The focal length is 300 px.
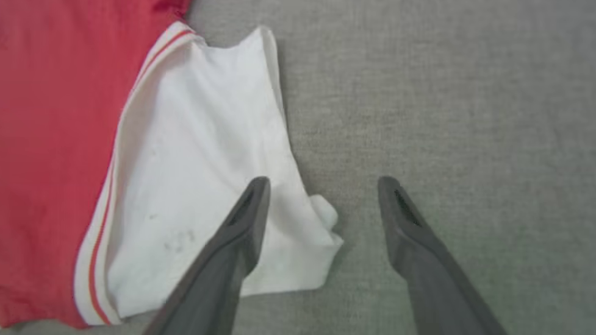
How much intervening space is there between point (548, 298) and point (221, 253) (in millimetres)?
114

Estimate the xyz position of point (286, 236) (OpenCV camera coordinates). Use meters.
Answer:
(-0.005, 0.029, 0.124)

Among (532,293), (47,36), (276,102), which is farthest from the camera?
(47,36)

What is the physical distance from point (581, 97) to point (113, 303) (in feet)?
0.733

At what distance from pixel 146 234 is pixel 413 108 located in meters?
0.134

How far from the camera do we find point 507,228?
0.105 metres

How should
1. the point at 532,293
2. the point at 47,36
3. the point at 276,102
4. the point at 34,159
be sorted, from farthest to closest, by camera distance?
the point at 47,36
the point at 34,159
the point at 276,102
the point at 532,293

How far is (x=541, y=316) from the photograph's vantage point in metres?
0.096

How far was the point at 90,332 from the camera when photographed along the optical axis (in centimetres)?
14.6

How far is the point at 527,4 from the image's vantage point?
5.12 inches

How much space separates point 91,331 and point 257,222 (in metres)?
0.122

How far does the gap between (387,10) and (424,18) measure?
0.019 meters

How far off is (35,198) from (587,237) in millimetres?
266

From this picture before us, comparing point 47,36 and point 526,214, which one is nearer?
point 526,214

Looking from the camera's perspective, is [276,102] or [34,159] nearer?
[276,102]

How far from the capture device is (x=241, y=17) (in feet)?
0.561

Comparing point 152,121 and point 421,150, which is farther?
point 152,121

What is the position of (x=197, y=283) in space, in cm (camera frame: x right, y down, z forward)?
(-2.3, 2.7, 7.0)

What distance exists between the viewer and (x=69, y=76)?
194 millimetres

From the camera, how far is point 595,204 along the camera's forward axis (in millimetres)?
99

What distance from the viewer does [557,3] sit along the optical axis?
12.6cm

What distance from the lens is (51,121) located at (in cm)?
18.7

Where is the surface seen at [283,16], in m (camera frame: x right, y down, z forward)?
(-0.008, -0.083, 0.164)
